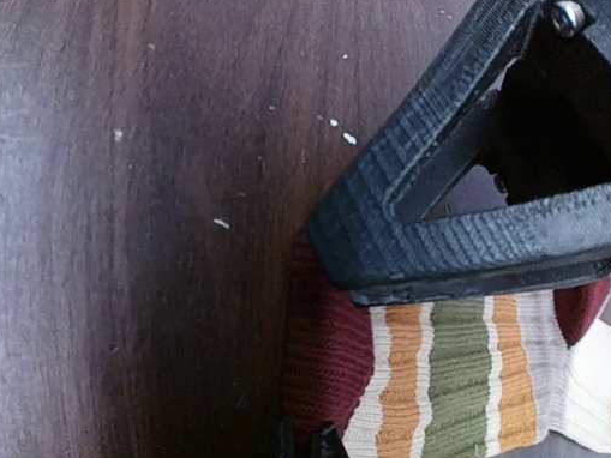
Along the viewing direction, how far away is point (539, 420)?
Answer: That's 0.15 meters.
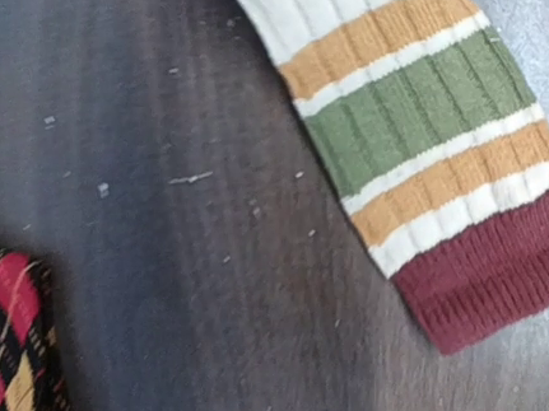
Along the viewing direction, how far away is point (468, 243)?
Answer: That's 0.14 meters.
